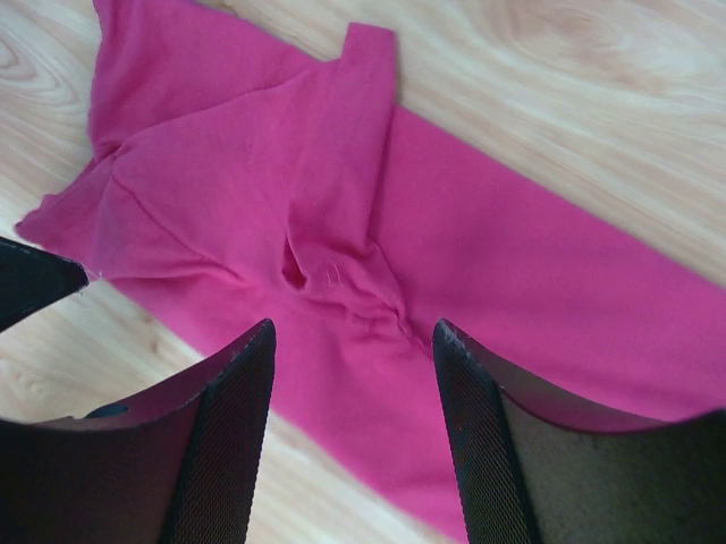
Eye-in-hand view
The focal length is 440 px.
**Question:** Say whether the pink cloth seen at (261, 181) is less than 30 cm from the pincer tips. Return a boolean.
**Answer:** True

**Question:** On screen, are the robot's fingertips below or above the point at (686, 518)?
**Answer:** Above

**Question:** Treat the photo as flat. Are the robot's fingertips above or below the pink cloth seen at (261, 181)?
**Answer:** Below

